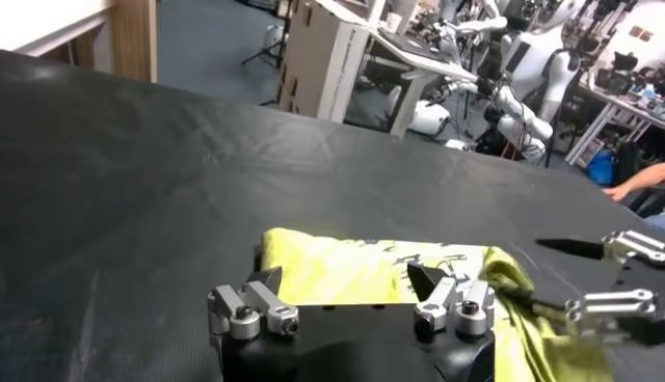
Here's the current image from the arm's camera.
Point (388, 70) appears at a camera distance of 3.953 meters.
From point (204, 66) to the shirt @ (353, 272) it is 3.065 meters.
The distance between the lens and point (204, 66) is 2.907 meters.
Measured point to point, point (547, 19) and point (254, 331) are 2.245 meters apart.
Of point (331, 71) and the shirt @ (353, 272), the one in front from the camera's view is the shirt @ (353, 272).
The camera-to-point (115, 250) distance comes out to 0.282 meters.
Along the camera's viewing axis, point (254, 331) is 0.156 meters out.
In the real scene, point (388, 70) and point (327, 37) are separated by 2.973 meters, point to point.
